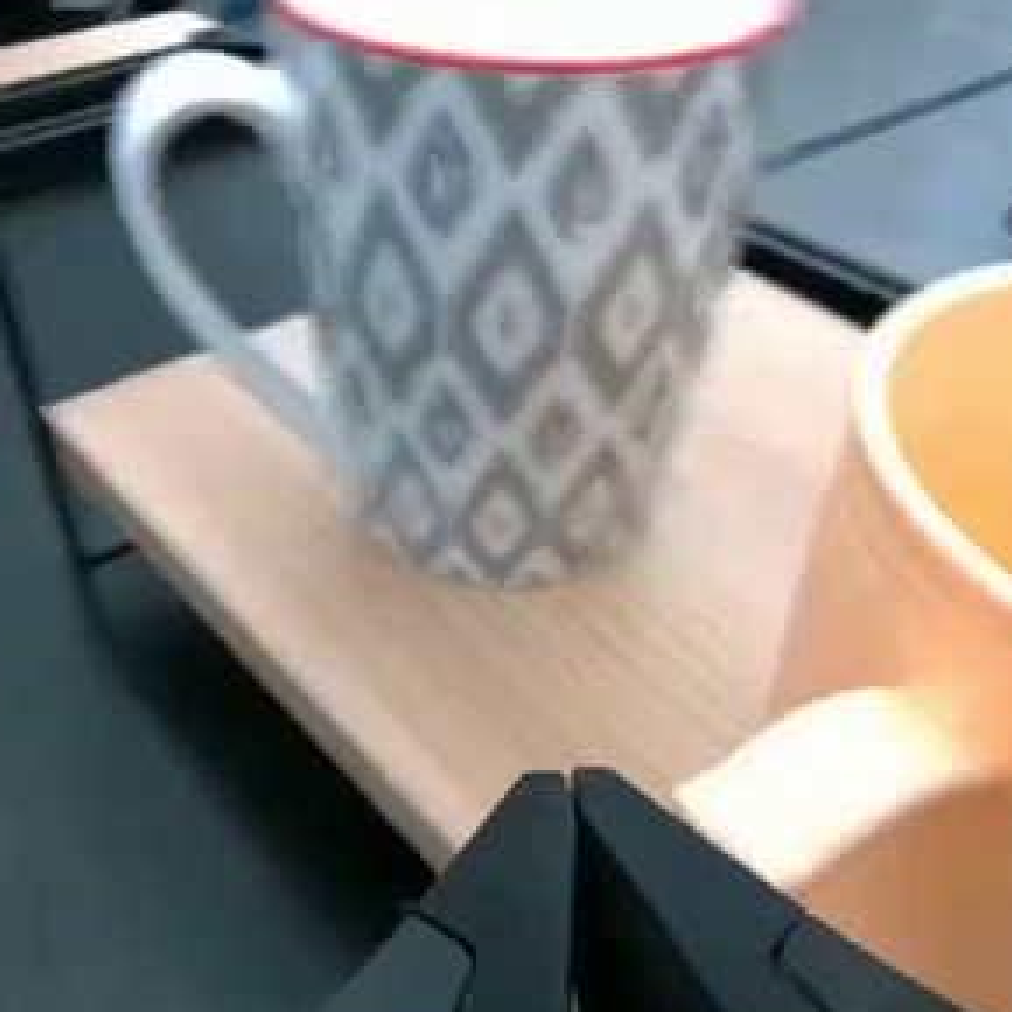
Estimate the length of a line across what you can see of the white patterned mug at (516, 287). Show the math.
Actual size: about 9.5 cm
Edges: (155, 287), (723, 287)
Size in the image = 723 - 155 = 568 px
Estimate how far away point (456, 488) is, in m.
0.206
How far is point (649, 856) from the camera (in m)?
0.085
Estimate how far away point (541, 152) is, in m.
0.158
